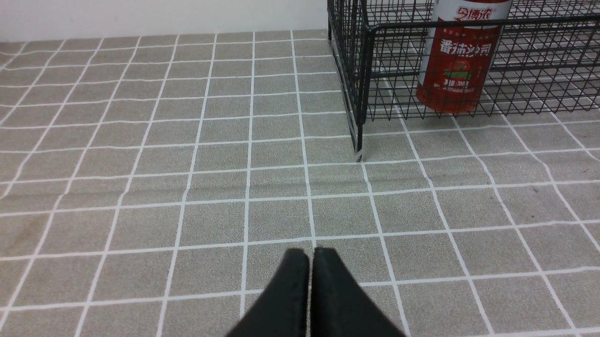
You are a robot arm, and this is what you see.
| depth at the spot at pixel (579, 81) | 0.45 m |
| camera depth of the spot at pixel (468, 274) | 0.28 m |
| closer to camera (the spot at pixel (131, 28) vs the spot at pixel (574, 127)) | the spot at pixel (574, 127) |
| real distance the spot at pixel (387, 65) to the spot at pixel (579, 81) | 0.20 m |
